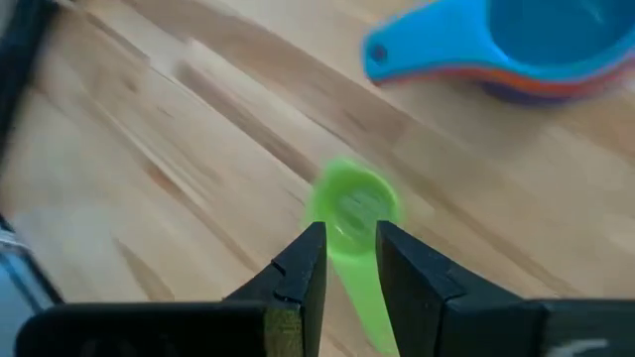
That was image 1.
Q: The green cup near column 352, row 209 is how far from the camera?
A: 24.7 centimetres
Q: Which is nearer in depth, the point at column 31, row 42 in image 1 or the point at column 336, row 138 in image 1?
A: the point at column 336, row 138 in image 1
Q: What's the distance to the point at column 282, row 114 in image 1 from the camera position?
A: 28.2 centimetres
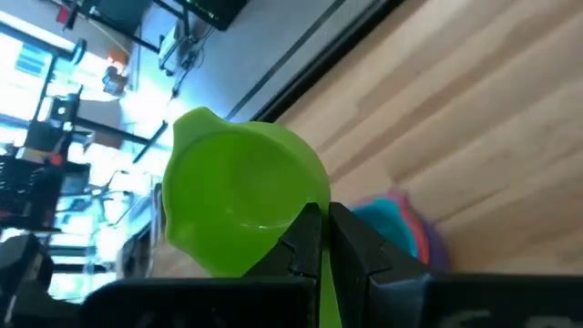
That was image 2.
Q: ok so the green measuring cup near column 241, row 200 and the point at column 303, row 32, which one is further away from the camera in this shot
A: the point at column 303, row 32
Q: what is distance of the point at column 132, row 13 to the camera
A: 393.2 centimetres
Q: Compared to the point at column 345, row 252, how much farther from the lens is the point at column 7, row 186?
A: 171.8 centimetres
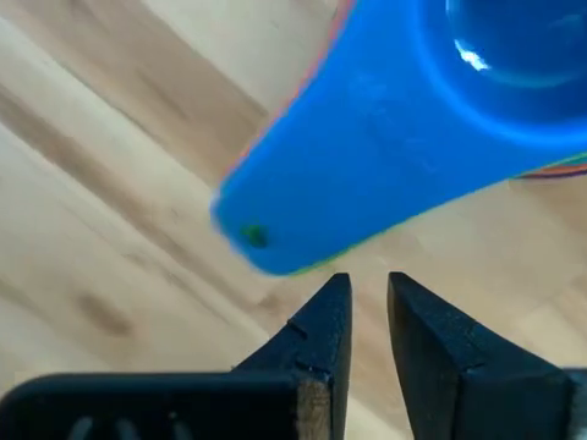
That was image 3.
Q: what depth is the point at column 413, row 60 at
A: 7.5 centimetres
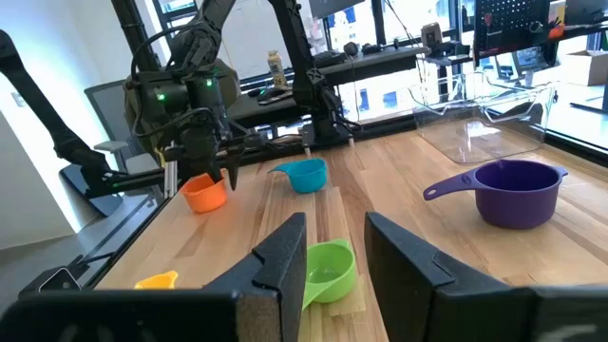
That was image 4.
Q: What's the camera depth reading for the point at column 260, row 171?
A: 71.5 centimetres
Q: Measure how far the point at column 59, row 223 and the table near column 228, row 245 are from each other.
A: 302.9 centimetres
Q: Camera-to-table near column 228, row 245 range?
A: 45.3 centimetres
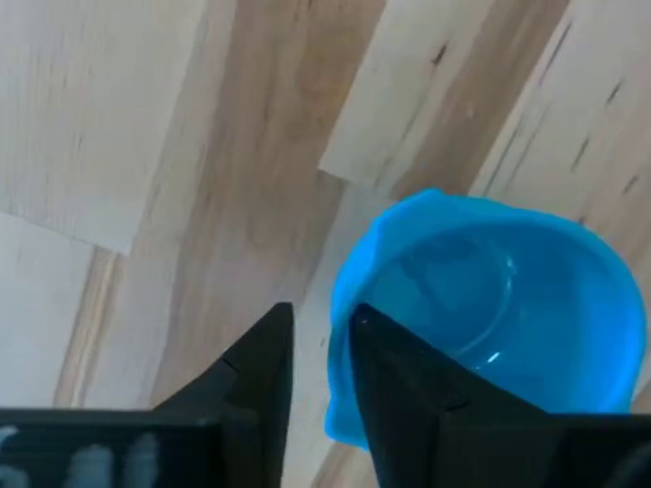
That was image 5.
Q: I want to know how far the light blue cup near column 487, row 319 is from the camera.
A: 14.3 centimetres
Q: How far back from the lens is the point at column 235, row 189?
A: 13.1 centimetres
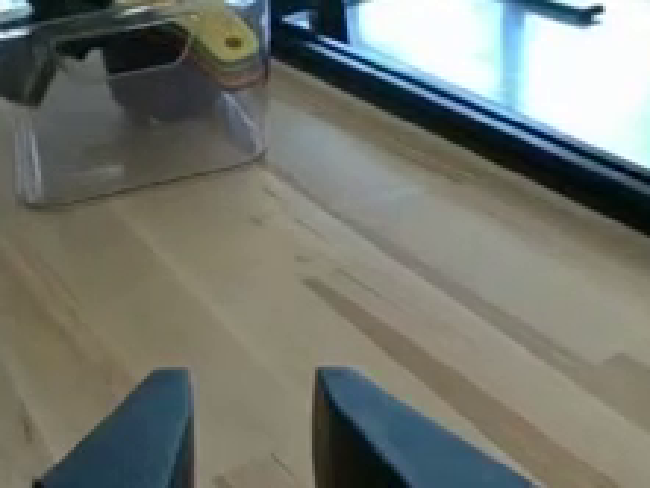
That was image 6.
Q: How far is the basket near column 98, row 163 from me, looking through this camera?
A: 54.6 centimetres
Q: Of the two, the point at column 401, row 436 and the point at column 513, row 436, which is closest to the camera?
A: the point at column 401, row 436
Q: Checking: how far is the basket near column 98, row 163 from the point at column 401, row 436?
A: 48.3 centimetres
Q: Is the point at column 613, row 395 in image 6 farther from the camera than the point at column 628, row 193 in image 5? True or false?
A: true
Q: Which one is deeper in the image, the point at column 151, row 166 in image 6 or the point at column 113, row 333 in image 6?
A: the point at column 151, row 166 in image 6
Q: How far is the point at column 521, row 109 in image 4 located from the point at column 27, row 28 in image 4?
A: 364.7 centimetres
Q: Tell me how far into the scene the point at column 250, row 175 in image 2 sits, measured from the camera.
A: 13.1 centimetres
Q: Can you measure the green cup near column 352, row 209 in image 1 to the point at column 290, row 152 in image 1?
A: 7.6 centimetres
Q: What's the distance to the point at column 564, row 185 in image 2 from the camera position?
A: 20.4 centimetres
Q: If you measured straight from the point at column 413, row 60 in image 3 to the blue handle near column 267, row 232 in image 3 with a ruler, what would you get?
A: 5.6 centimetres
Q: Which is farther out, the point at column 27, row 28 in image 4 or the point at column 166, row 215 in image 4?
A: the point at column 27, row 28 in image 4
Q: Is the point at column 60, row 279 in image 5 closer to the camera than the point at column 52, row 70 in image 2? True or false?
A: true
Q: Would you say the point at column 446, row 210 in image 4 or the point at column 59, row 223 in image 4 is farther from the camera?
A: the point at column 59, row 223 in image 4
